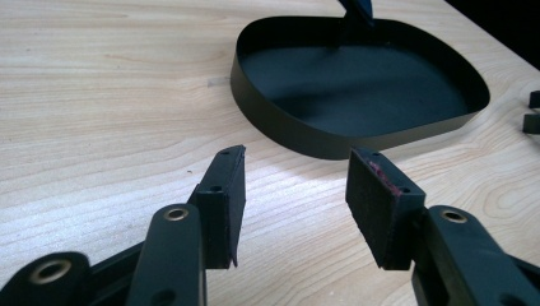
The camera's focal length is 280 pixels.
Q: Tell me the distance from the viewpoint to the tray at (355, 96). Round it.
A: About 11 inches.
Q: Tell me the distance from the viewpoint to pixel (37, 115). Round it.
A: About 7 inches.
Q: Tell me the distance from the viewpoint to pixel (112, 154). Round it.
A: About 7 inches.
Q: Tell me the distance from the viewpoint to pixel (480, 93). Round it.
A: About 12 inches.
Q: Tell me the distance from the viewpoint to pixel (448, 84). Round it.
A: About 14 inches.
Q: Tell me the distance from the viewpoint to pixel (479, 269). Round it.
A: About 2 inches.
